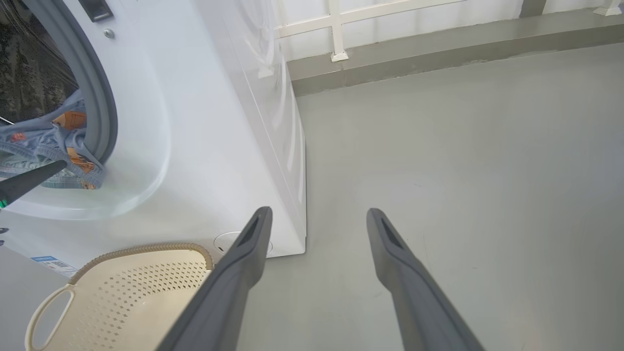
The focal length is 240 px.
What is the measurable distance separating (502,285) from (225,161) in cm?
44.0

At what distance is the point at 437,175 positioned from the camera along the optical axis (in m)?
0.526

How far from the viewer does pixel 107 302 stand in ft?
1.363

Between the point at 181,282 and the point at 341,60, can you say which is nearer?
the point at 181,282

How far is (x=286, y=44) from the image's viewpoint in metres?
0.944

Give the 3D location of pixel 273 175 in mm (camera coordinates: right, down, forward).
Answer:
(-51, 1, 317)

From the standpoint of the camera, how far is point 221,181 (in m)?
0.307

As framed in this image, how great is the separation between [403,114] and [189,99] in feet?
2.079

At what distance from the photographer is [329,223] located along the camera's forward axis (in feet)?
1.626

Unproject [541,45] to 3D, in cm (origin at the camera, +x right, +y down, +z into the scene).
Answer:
(81.3, -45.7, 79.5)

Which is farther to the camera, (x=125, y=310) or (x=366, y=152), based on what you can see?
(x=366, y=152)

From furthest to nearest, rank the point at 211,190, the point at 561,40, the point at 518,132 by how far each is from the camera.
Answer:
the point at 561,40 > the point at 518,132 > the point at 211,190

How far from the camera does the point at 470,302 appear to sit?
0.344 m

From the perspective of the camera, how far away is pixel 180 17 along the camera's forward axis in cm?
18.5

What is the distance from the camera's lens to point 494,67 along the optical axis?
0.800m

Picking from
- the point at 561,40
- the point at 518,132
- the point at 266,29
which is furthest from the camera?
the point at 561,40

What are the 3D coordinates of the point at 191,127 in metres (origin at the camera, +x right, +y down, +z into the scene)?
(-0.129, -0.050, 0.253)

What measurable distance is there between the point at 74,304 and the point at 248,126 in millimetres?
438

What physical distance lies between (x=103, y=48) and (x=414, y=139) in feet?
2.043

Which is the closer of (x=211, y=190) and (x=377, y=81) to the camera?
(x=211, y=190)

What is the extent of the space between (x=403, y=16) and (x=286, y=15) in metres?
0.466

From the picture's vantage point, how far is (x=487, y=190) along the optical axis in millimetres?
470

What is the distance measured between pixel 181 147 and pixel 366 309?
0.353 meters
